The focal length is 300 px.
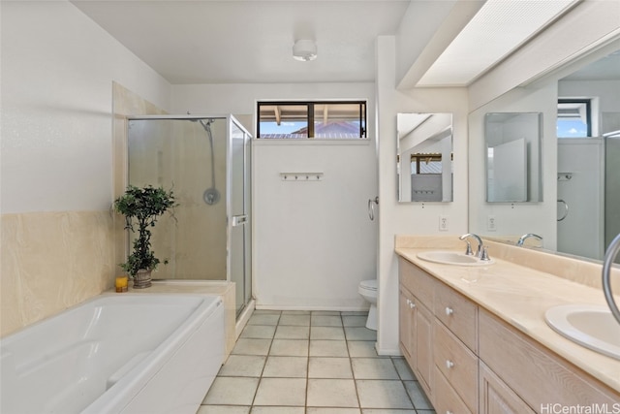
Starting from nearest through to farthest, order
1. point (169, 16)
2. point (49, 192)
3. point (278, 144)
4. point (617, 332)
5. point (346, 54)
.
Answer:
point (617, 332) < point (49, 192) < point (169, 16) < point (346, 54) < point (278, 144)

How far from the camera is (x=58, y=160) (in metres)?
1.82

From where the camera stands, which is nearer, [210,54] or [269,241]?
[210,54]

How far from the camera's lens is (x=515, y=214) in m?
1.86

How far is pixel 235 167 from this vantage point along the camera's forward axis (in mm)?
2758

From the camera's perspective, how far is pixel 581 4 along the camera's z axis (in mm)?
1343

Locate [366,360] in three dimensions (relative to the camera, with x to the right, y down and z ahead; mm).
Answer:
(429, 1158, 2262)

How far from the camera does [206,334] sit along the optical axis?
182cm

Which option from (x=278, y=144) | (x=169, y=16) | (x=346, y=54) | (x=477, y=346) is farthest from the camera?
(x=278, y=144)

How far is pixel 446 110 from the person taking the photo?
2318mm

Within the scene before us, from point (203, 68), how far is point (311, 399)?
298 centimetres

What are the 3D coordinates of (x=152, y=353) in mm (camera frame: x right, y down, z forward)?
(-681, 632, 1292)

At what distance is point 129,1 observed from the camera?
1947 mm

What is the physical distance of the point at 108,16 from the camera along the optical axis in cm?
210

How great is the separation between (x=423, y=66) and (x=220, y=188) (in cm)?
182

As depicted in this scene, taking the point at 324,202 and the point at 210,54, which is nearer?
the point at 210,54

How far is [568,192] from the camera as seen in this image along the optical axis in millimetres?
1463

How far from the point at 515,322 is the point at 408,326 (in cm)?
123

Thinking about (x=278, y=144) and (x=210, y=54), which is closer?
(x=210, y=54)

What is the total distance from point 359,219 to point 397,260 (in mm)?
1042

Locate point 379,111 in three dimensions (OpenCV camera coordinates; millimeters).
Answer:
(540, -740, 2328)

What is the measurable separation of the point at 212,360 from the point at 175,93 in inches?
111

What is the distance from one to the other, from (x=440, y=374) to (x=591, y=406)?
2.99ft
